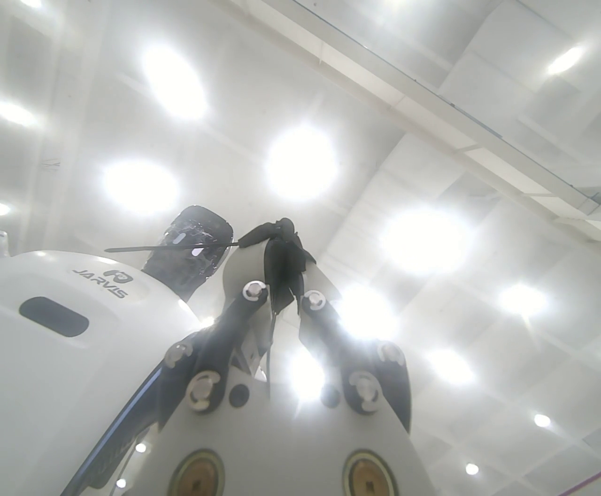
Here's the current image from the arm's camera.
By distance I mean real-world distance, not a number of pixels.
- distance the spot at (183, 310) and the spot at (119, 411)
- 6 inches
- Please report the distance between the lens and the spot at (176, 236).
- 20 inches
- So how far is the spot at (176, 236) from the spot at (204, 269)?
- 4 inches
